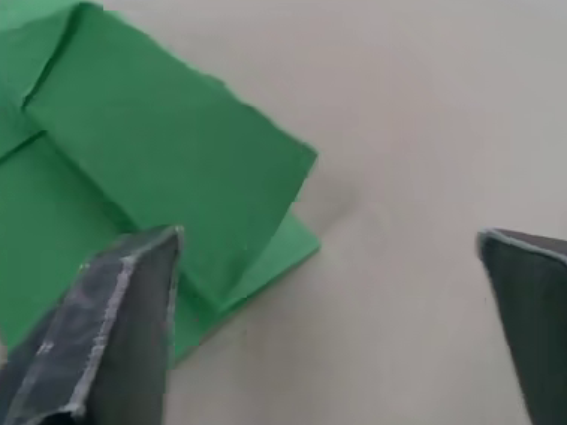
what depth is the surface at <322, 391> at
approximately 139 mm
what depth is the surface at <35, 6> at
approximately 197 mm
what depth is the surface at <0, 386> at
approximately 62 mm
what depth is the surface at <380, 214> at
approximately 158 mm
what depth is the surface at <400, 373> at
approximately 138 mm
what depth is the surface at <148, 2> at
approximately 199 mm
